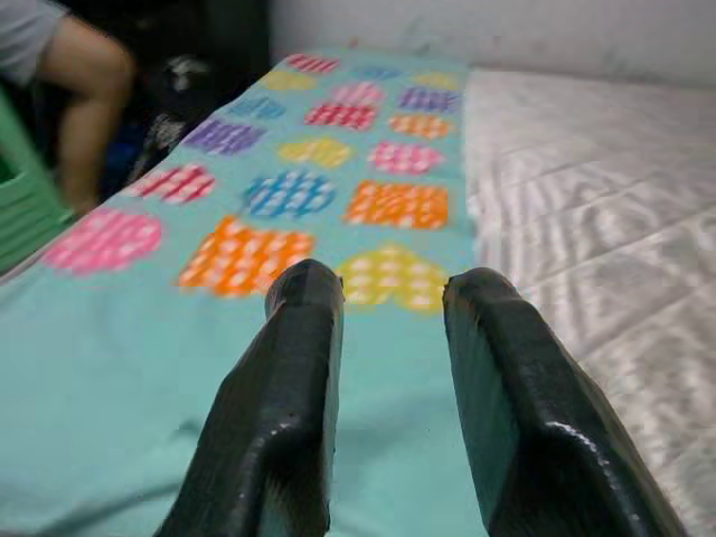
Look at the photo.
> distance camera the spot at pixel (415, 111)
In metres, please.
0.927 metres
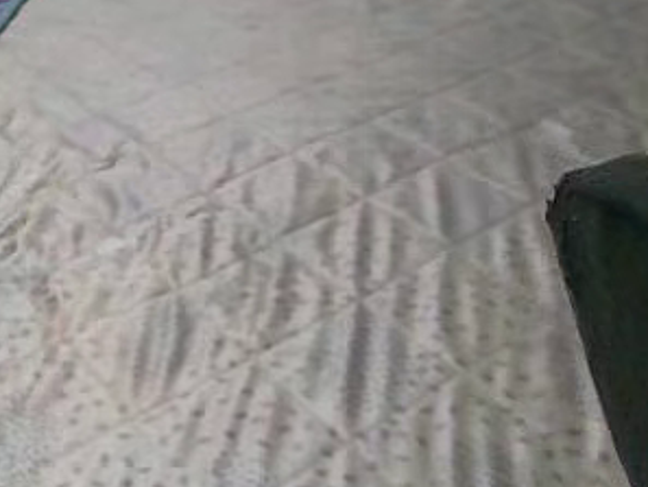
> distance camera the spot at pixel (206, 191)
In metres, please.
0.764 metres
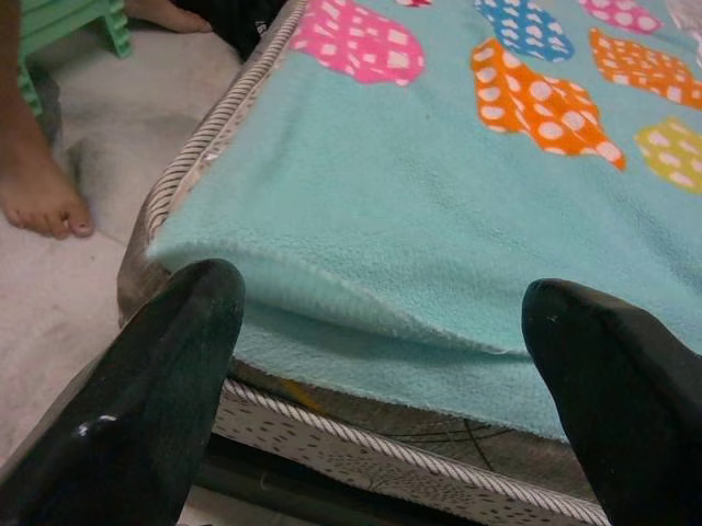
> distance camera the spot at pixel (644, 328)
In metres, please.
0.070 metres
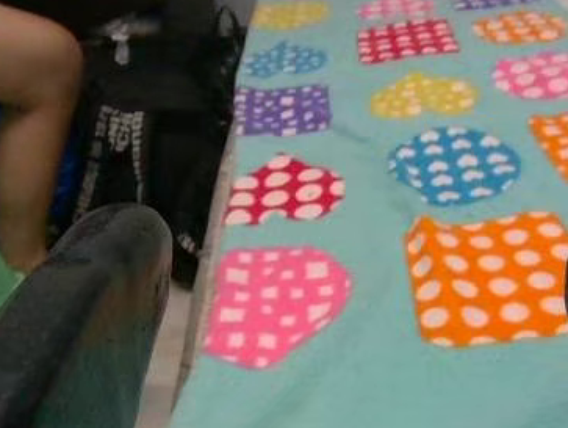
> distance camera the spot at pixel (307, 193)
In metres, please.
0.584 metres
